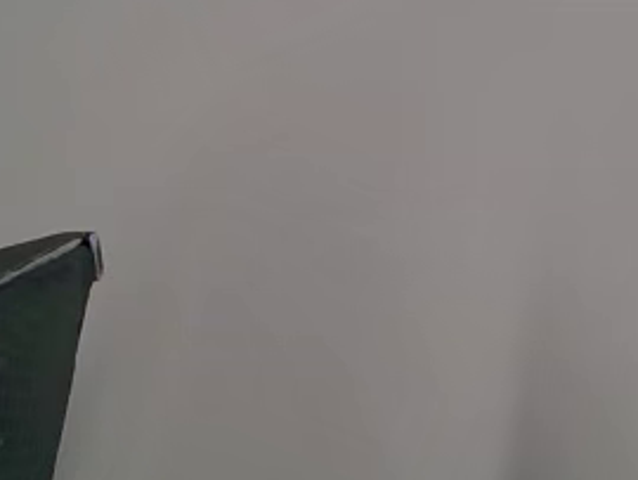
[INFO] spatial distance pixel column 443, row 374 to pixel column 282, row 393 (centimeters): 2.8
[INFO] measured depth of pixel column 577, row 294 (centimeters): 17.0
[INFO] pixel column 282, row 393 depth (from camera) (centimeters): 15.9
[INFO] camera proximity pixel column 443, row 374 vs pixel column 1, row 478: pixel column 1, row 478
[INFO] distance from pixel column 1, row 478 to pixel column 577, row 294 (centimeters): 11.9
